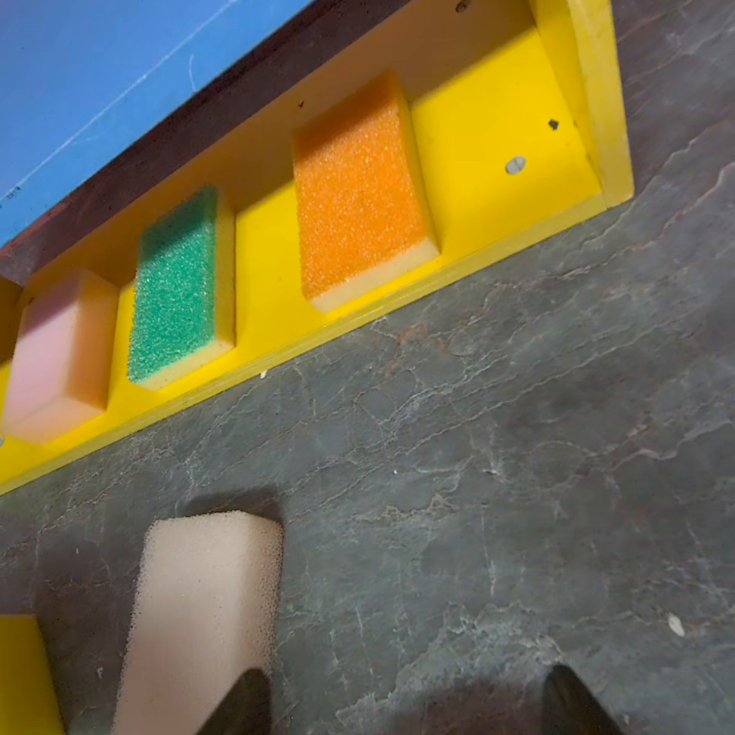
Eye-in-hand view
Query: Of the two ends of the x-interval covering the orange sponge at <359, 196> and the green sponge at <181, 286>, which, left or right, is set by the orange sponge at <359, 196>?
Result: right
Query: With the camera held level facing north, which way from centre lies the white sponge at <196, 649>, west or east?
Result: west
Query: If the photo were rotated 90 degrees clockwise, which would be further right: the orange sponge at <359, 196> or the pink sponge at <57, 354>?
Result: the orange sponge
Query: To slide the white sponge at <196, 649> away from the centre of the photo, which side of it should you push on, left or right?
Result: right
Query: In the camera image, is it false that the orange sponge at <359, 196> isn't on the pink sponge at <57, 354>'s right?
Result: yes
